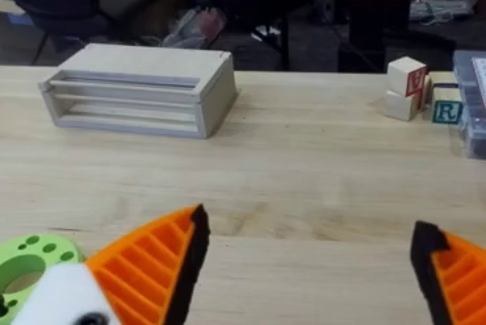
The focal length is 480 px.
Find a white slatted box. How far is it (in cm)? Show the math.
Pixel: (151, 90)
Opposite edges: (40, 84), (235, 96)
Apparent size = sqrt((235 - 40)^2 + (96 - 84)^2) = 195 px
Physical size: about 20.9 cm
Depth = focal length * physical size / apparent size = 480 * 20.9 / 195 = 51.4 cm
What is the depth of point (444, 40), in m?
2.695
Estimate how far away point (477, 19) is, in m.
3.104
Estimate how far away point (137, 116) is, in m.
0.539
